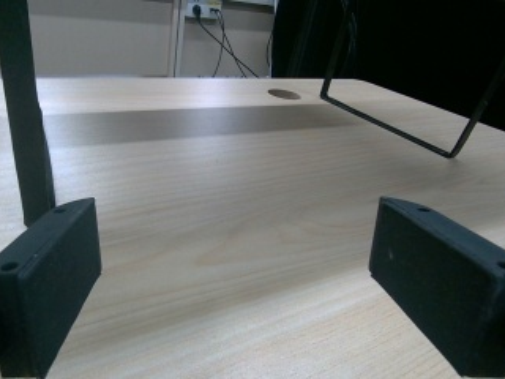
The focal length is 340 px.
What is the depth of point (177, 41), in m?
1.60
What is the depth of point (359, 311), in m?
0.20
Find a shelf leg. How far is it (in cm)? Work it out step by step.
Location: (24, 119)
Edges: (8, 113), (40, 109)
Apparent size = sqrt((40 - 8)^2 + (113 - 109)^2) = 32 px
True size: about 1.4 cm
Depth = focal length * true size / apparent size = 340 * 1.4 / 32 = 14.9 cm
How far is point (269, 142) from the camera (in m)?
0.40
